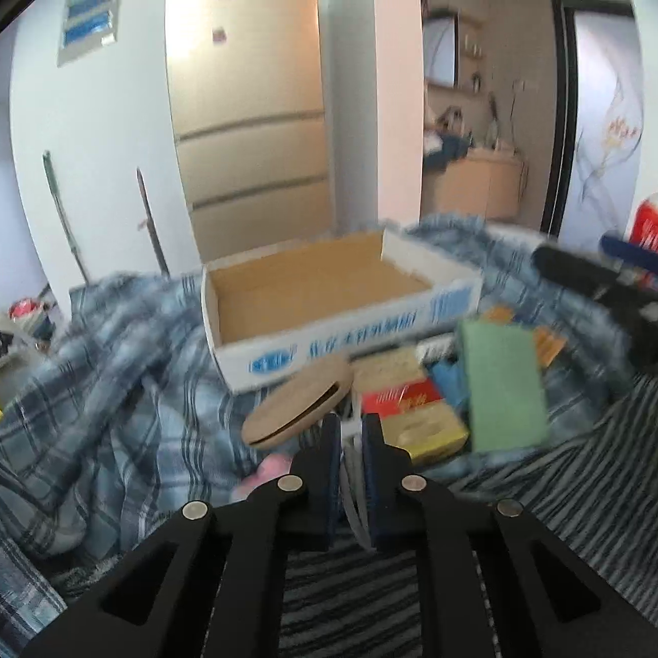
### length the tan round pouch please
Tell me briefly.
Around 8.0 cm long.

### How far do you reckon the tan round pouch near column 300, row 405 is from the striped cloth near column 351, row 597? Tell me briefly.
Close to 10.6 cm.

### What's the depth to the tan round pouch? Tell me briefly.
Somewhere near 17.0 cm.

